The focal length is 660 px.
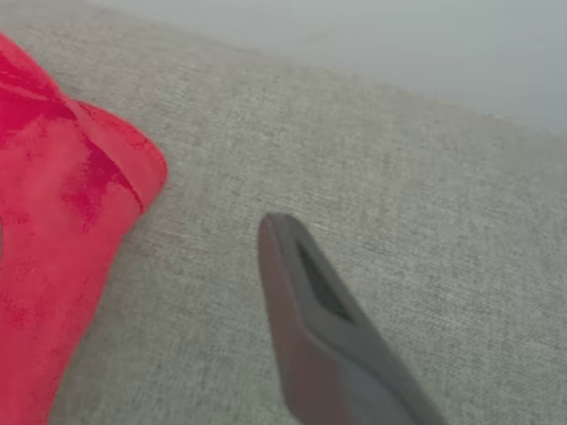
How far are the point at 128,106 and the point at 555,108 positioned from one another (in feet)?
0.955

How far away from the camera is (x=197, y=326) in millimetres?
194

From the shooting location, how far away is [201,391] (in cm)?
18.6

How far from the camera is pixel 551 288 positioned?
0.775 ft

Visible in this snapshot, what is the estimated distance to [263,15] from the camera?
0.386m

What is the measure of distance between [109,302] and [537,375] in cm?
12.4

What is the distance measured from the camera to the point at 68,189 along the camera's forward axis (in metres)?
0.198

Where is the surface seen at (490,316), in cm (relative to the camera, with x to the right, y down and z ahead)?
(6.0, 3.0, 22.4)

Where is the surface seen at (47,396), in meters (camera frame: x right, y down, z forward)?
(-0.062, 0.049, 0.173)

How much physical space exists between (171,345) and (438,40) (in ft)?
0.885

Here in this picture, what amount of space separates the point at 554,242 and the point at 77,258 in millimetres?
157

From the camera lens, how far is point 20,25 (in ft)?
0.780

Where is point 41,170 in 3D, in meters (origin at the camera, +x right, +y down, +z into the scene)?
(-0.075, -0.012, 0.198)

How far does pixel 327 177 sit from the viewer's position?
235 mm

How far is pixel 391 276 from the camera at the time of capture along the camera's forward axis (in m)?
0.220

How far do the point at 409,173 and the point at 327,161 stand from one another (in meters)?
0.028

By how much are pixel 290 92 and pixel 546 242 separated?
0.319ft

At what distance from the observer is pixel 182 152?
22.4 cm
